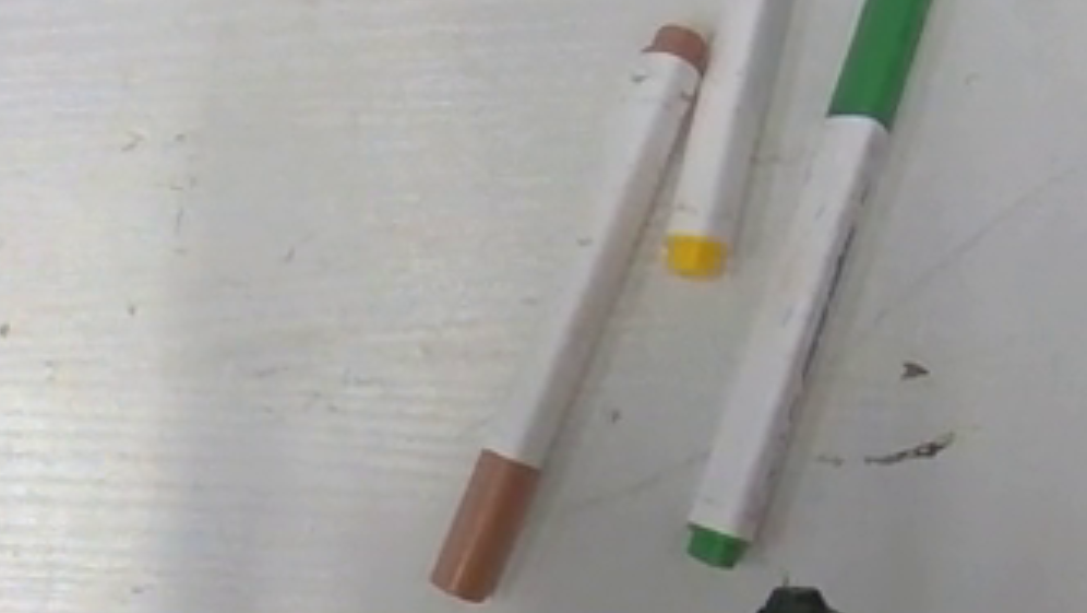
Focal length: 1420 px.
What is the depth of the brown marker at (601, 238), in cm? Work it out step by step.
Physical span ~ 12.3 cm
Endpoints: (458, 597), (685, 31)
Span in pixels = sqrt((685 - 458)**2 + (597 - 31)**2) = 610 px
Depth = focal length * physical span / span in pixels = 1420 * 12.3 / 610 = 28.6 cm
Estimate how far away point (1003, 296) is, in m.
0.283
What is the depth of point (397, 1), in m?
0.297
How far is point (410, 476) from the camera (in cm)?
29.9
